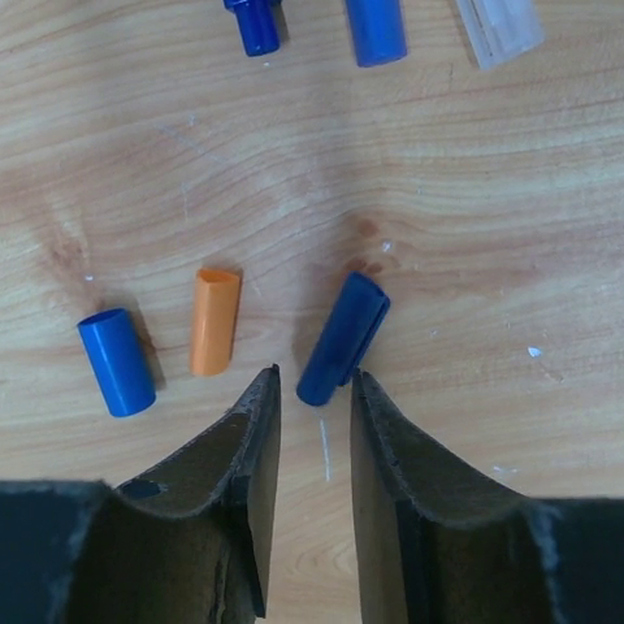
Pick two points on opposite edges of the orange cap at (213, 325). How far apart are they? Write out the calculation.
Physical size: about 3.1 cm
Edges: (210, 374), (218, 271)
Size in pixels = sqrt((218 - 210)^2 + (374 - 271)^2) = 103 px
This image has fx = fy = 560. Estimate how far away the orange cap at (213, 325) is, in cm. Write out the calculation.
Depth = focal length * physical size / size in pixels = 560 * 3.1 / 103 = 16.9 cm
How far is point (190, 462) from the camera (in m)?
0.086
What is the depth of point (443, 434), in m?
0.171
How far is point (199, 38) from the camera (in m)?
0.145
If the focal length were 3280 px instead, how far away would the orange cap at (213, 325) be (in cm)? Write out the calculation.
Depth = focal length * physical size / size in pixels = 3280 * 3.1 / 103 = 98.7 cm
